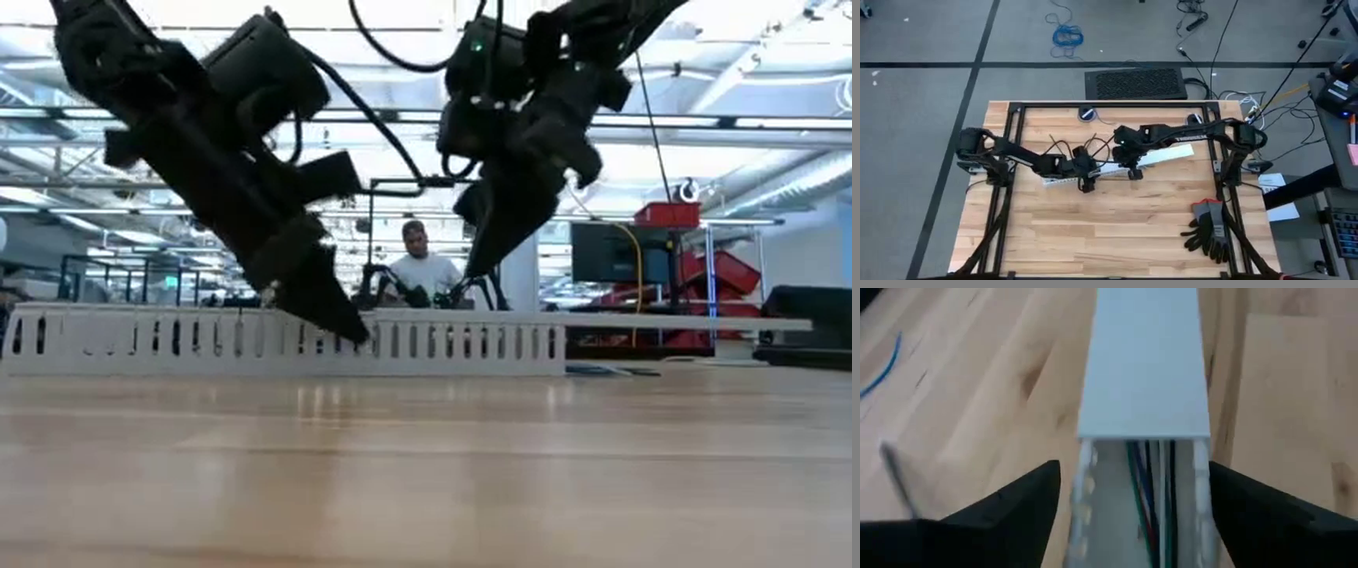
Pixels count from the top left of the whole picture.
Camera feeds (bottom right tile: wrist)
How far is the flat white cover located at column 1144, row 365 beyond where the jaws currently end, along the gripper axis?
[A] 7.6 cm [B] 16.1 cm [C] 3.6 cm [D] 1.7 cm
[D]
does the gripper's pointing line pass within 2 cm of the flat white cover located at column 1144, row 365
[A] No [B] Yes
[A]
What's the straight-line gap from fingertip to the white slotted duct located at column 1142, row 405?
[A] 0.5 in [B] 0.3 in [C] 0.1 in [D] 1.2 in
[D]
